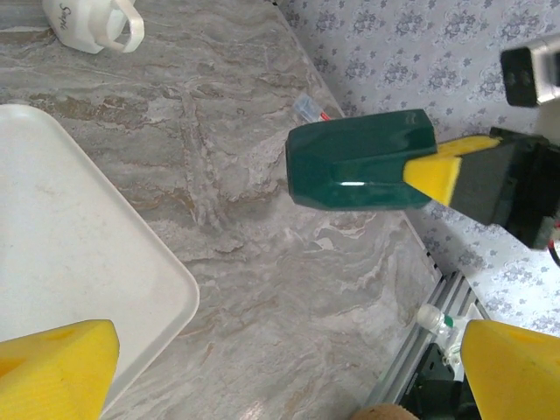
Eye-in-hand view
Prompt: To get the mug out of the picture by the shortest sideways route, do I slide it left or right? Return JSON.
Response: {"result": "left"}

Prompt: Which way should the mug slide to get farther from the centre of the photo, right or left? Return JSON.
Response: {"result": "left"}

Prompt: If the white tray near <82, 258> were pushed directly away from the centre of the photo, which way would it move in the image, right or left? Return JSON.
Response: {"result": "left"}

